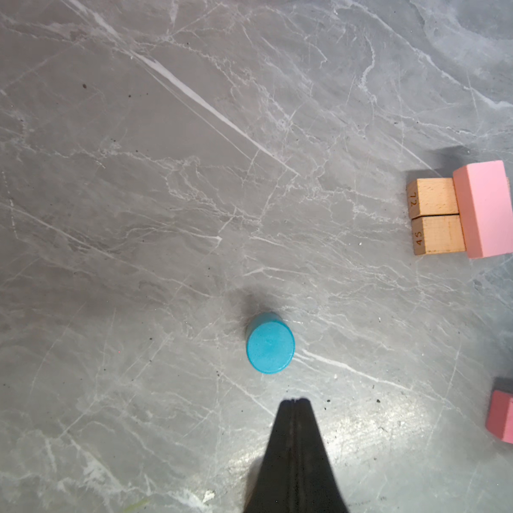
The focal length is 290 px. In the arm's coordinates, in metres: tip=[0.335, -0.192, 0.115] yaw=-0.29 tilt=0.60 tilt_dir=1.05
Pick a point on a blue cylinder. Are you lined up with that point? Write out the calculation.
Blue cylinder: at (269, 341)
Where the gripper would land, going straight down: (273, 361)
Gap right in the image: about -0.002 m
Gap up in the image: about 0.011 m
Image right, in the arm's axes = (cos(yaw), sin(yaw)) = (cos(-0.29), sin(-0.29)) = (0.958, -0.286)
Image up, in the arm's axes = (-sin(yaw), cos(yaw)) = (0.286, 0.958)
Move = gap right * image right + gap up * image up = -0.002 * (0.958, -0.286) + 0.011 * (0.286, 0.958) = (0.001, 0.011) m
Goal = tip + move = (0.335, -0.192) + (0.001, 0.011) = (0.336, -0.181) m
Distance to move = sqrt(0.001^2 + 0.011^2) = 0.011 m
Lined up (within 0.02 m)? 0.011 < 0.02, so yes
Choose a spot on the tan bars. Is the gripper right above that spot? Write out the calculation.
Tan bars: at (434, 222)
Where the gripper would land, going straight down: (273, 361)
Gap right in the image: about 0.115 m
Gap up in the image: about 0.082 m
Image right, in the arm's axes = (cos(yaw), sin(yaw)) = (cos(-0.29), sin(-0.29)) = (0.958, -0.286)
Image up, in the arm's axes = (-sin(yaw), cos(yaw)) = (0.286, 0.958)
Move = gap right * image right + gap up * image up = 0.115 * (0.958, -0.286) + 0.082 * (0.286, 0.958) = (0.134, 0.046) m
Goal = tip + move = (0.335, -0.192) + (0.134, 0.046) = (0.469, -0.146) m
Distance to move = sqrt(0.134^2 + 0.046^2) = 0.142 m
Lined up (within 0.02 m)? 0.142 >= 0.02, so no
